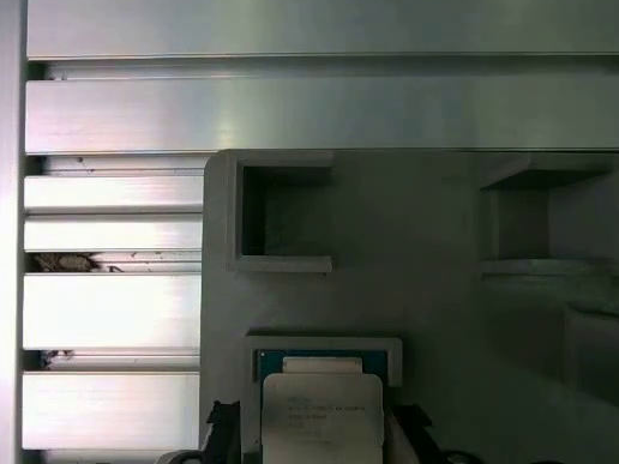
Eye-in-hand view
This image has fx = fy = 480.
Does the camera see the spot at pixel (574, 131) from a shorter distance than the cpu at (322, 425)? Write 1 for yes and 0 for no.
0
